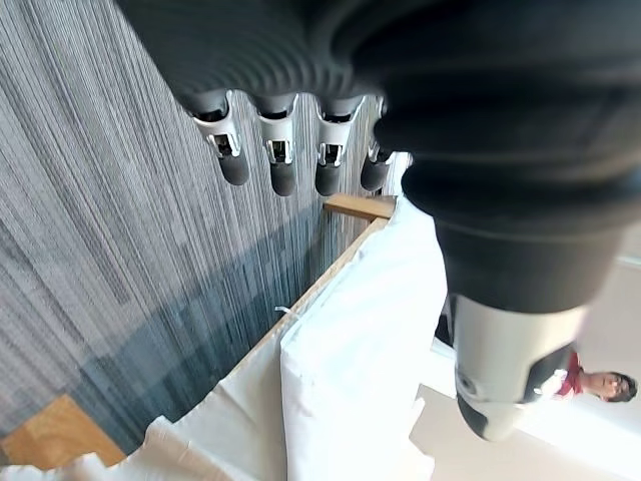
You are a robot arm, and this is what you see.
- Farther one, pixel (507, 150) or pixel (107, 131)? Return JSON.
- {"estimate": "pixel (107, 131)"}
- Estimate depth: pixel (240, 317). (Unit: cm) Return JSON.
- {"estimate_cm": 114}
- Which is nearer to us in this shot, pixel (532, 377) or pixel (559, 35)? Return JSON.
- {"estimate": "pixel (559, 35)"}
